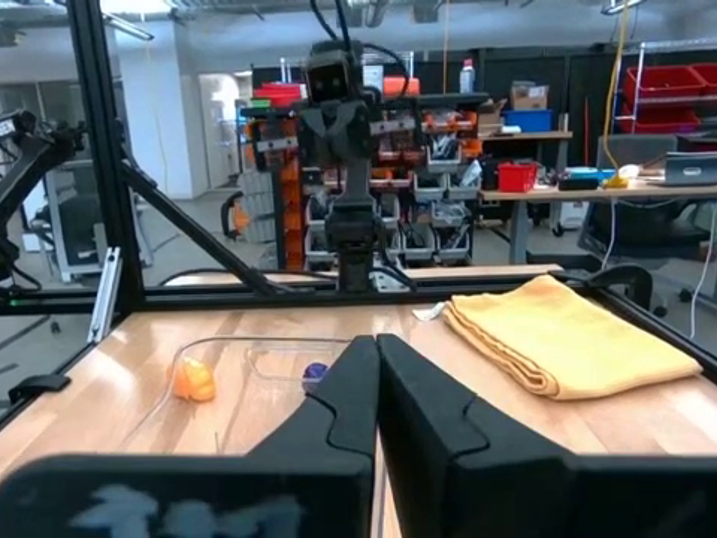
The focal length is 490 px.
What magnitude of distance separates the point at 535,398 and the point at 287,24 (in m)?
3.92

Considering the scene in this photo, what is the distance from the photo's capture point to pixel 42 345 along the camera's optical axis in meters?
1.92

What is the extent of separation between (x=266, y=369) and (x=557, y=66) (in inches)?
127.54

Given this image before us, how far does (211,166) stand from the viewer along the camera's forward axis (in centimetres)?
390.5

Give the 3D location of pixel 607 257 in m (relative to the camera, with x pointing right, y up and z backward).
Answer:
(1.038, 0.047, -2.135)

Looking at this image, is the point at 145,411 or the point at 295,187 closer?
the point at 145,411

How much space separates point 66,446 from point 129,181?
35.0 cm

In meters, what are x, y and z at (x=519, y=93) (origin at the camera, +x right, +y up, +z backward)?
(0.931, 1.025, -2.933)

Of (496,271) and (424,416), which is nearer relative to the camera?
(424,416)

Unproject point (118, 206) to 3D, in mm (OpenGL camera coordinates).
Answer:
(-315, 82, -620)

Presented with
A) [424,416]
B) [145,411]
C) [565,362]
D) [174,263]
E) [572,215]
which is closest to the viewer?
[424,416]

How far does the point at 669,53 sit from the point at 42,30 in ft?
14.10

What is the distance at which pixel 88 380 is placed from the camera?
1.594ft

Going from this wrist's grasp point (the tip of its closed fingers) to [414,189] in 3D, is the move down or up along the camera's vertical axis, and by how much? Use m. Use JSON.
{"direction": "up", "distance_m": 0.294}

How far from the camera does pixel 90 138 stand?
0.59 metres

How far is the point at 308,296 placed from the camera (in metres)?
0.67

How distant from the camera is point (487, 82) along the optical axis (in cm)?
320.1

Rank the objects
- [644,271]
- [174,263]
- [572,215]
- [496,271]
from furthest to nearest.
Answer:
[572,215]
[174,263]
[496,271]
[644,271]

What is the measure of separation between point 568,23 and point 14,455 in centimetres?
411.5

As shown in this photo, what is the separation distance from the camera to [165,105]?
147.03 inches

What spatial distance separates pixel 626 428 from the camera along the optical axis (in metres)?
0.42

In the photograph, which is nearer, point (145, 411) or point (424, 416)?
point (424, 416)

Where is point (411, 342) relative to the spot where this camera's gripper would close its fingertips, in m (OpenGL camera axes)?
(0.057, -0.065, -0.453)

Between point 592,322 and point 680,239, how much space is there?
193.0 cm

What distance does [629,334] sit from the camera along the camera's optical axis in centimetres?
53.8

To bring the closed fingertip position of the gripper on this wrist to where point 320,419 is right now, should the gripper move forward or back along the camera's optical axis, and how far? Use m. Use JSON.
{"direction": "back", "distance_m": 0.042}

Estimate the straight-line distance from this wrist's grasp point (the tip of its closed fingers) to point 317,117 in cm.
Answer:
39.8
